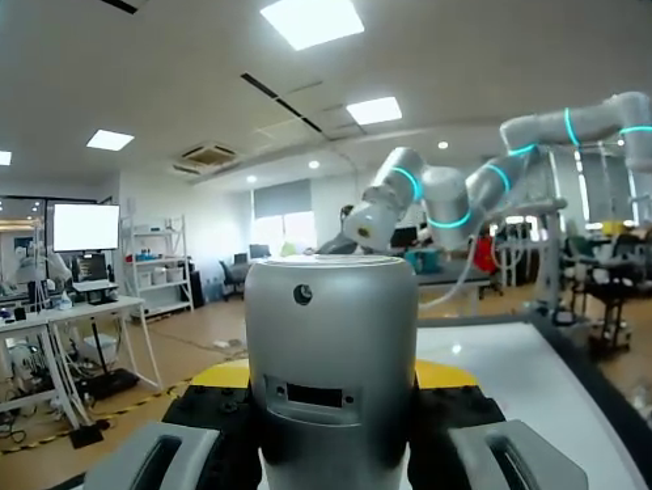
### depth of the spot at (318, 68)
In meters, please.
2.21

### How far into the scene is the spot at (508, 244), counting from the camera (meters)?
4.02

### Distance of the spot at (343, 126) from the lens (meters)?
3.62

### Of the spot at (159, 311) and the spot at (558, 322), which has the smaller depth?
spot at (558, 322)

### Ranking the spot at (145, 249) and the spot at (224, 229) by distance from the camera, which comes out farther?
spot at (224, 229)

